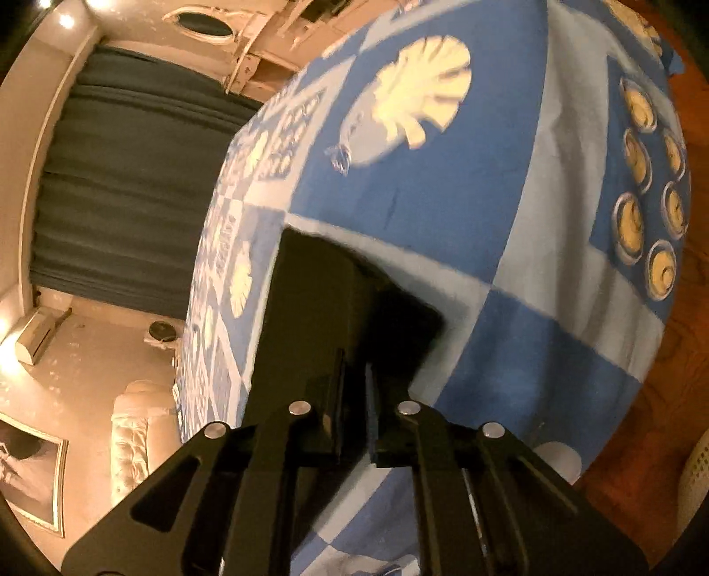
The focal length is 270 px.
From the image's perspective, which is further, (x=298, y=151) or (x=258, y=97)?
(x=258, y=97)

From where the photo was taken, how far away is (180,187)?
2.301 meters

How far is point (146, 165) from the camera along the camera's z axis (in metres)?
2.001

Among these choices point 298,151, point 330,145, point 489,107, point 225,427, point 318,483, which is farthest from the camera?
point 298,151

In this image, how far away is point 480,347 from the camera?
0.105m

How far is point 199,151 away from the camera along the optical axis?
2.275 metres

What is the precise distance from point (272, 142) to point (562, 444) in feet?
1.766

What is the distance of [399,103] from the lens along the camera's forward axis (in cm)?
17.2

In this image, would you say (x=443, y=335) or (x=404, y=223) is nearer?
(x=443, y=335)

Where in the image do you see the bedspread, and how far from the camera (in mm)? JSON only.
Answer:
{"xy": [443, 190], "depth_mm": 133}

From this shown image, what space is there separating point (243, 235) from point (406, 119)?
361 mm

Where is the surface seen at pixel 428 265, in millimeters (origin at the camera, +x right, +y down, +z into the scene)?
(37, -11, 135)

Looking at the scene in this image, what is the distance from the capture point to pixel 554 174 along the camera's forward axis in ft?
0.281

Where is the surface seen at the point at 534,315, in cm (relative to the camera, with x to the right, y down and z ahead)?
(6.9, 1.1, 8.9)

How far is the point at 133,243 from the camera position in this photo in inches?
86.29

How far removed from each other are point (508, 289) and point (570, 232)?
0.036 meters

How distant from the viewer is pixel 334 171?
0.226 m

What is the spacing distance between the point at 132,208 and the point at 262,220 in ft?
9.460
